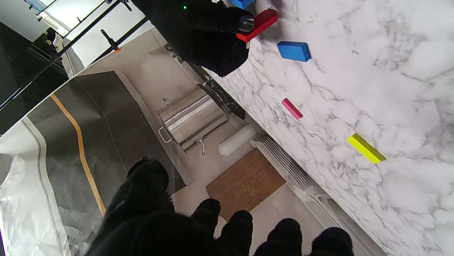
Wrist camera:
Give the 3D distance separating the yellow domino at [363, 147] and the blue domino at [293, 50]. [cm] Round it.
The real-world distance between the yellow domino at [363, 147] and the blue domino at [293, 50] is approximately 15 cm.
How far does the yellow domino at [363, 147] lie from the point of view of this shot? [cm] Round it.
From where the picture was taken, the yellow domino at [363, 147] is about 24 cm away.
How wide is the blue domino at [293, 50] from the gripper's point of view? [cm] Round it.
The real width of the blue domino at [293, 50] is roughly 2 cm.
Find the depth of the red domino at [293, 110]. [cm] Round it.
From the lens, the red domino at [293, 110] is about 34 cm away.
